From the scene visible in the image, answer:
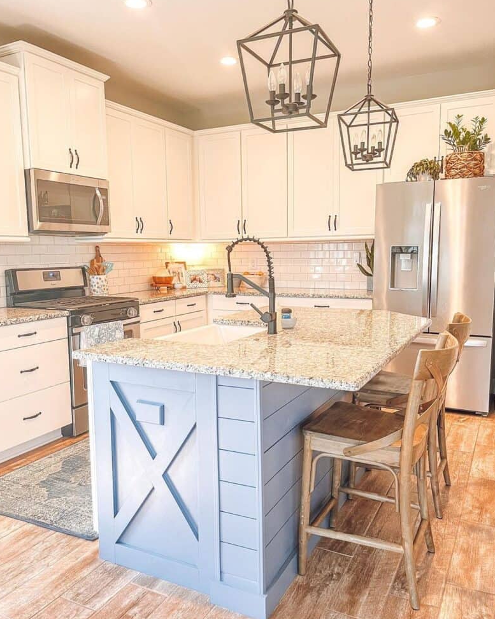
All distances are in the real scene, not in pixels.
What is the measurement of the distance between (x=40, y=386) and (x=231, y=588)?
206 centimetres

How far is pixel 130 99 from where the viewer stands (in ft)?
16.2

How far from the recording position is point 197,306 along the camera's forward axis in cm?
512

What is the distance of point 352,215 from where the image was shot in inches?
184

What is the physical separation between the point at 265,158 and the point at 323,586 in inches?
155

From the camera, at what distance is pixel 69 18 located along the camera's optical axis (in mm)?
3356

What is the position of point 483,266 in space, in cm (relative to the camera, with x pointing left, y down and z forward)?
(-176, -32, 386)

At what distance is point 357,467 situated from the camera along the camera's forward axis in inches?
118

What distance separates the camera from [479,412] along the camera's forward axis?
4.02m

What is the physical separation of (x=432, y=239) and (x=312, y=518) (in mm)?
2511

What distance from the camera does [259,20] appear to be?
346cm

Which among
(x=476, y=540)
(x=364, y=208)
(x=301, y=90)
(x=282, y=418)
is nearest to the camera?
(x=301, y=90)

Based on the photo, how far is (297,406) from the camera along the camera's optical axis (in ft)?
6.95

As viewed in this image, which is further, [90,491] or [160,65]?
[160,65]

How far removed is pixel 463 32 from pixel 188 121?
299 cm

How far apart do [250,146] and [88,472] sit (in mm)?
3406

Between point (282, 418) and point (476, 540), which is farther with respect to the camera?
point (476, 540)

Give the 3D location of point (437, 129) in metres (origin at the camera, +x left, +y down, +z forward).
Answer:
(-1.58, -1.49, 4.27)

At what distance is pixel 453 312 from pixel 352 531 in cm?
215

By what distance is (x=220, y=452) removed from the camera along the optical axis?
1856mm

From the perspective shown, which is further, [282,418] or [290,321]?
[290,321]

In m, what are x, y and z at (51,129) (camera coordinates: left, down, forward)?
(1.39, -1.28, 3.64)

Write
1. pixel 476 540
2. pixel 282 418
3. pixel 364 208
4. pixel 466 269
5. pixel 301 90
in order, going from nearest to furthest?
pixel 301 90 < pixel 282 418 < pixel 476 540 < pixel 466 269 < pixel 364 208
